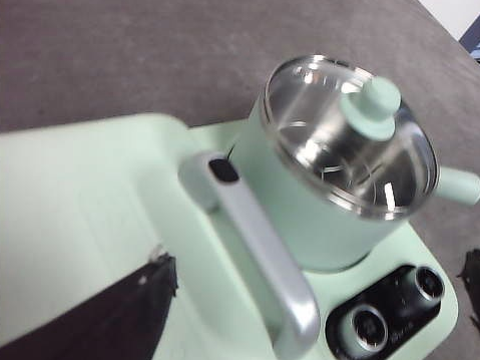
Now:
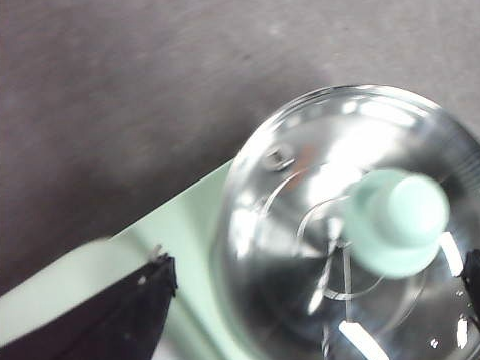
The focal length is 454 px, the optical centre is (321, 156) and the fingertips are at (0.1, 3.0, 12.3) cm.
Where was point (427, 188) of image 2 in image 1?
[389, 84]
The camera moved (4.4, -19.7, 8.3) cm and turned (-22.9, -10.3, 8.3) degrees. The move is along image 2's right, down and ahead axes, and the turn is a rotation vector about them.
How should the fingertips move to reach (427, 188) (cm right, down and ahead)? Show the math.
Match in image 1: (389, 84)
Lens distortion: small
Without the rotation = (389, 84) rotated by (22.9, 10.3, -8.3) degrees = (467, -155)
Shift in y = -155 - 188 = -343 px
Pixels from centre = -155 - 156 = -311 px
Depth = (focal length * move down - pixels from centre * move ahead) / shift = (454 * (-19.7) - (-311) * 8.3) / (-343) = (-8943.8 - (-2581.3)) / (-343) = -6362.5 / (-343) = 18.5 cm
Right of the camera = (x - centre x) * depth / focal length = (427 - 321) * 18.5 / 454 = 4.3 cm
Down from the camera = (y - centre y) * depth / focal length = (188 - 156) * 18.5 / 454 = 1.3 cm
From the fingertips = (right, down, depth) - fingertips = (4.3, 1.3, 18.5) - (0.1, 3.0, 12.3) = (4.2, -1.7, 6.2) cm
Would closing now pinch that exact spot? no
